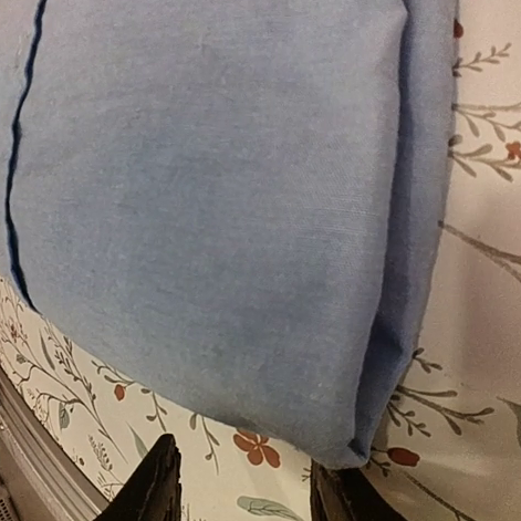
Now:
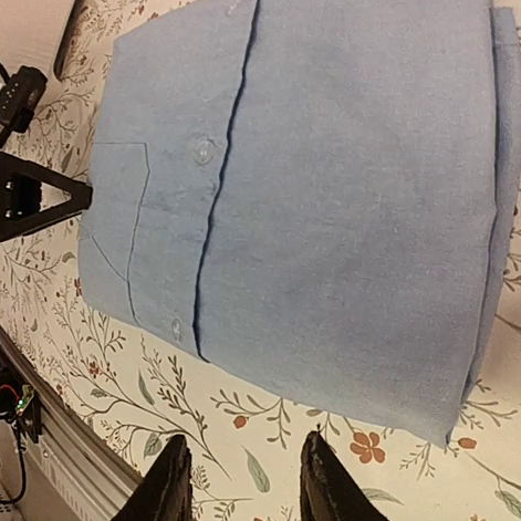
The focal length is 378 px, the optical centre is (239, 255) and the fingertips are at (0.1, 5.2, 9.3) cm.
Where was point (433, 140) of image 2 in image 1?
out of view
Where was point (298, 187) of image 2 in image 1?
[90, 55]
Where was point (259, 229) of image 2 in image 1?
[55, 126]
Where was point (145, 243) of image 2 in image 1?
out of view
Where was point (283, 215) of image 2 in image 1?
[76, 98]
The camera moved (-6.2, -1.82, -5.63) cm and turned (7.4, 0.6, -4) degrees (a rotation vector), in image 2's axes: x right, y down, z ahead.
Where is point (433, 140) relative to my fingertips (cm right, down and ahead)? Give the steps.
Same point in image 1: out of view, so can't triangulate
Depth by eye ≈ 13.0 cm
Right of the camera ≈ 7.6 cm
Down from the camera ≈ -4.5 cm
From the fingertips = (right, down, depth) - fingertips = (7.6, -4.5, 13.0) - (0.1, 5.2, 9.3) = (7.5, -9.7, 3.7) cm
If I closed now, would that point be between the fingertips? no
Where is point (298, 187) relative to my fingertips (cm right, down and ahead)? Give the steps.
Same point in image 1: (90, 55)
Lens distortion: noticeable, but triangulation still works here
With the camera's turn undone = (90, 55) rotated by (-7.4, -0.6, 4) degrees = (106, 104)
Shift in x = 106 - 298 = -192 px
Pixels from centre = 106 - 239 = -133 px
Depth = (focal length × move right - pixels from centre × move ahead) / shift = (378 × (-6.2) - (-133) × (-5.63)) / (-192) = (-2343.6 - 748.79) / (-192) = -3092.39 / (-192) = 16.1 cm
Right of the camera = (x - centre x) × depth / focal length = (298 - 239) × 16.1 / 378 = 2.5 cm
Down from the camera = (y - centre y) × depth / focal length = (187 - 255) × 16.1 / 378 = -2.9 cm
From the fingertips = (right, down, depth) - fingertips = (2.5, -2.9, 16.1) - (0.1, 5.2, 9.3) = (2.4, -8.1, 6.8) cm
If I closed now, would that point be between the fingertips? no
